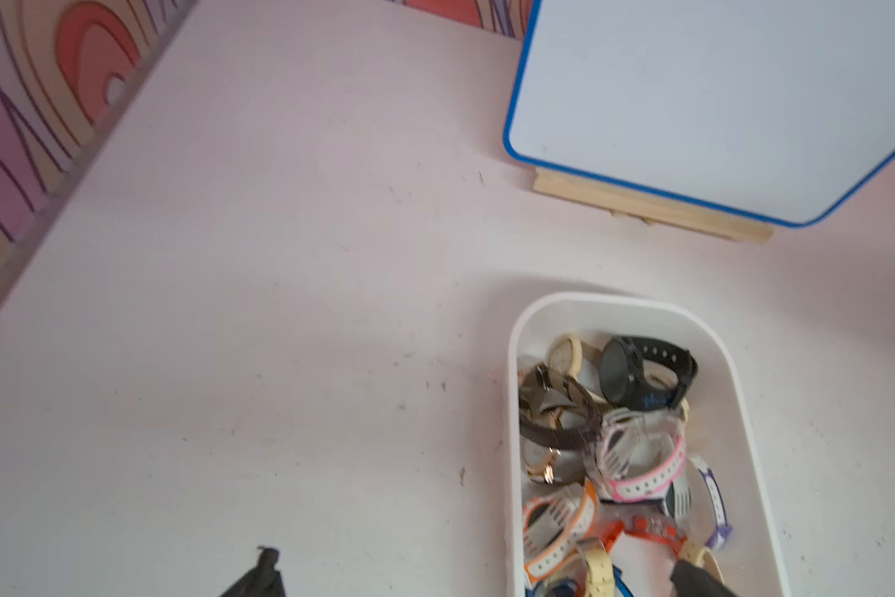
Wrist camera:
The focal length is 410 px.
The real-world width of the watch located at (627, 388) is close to 66 millimetres.
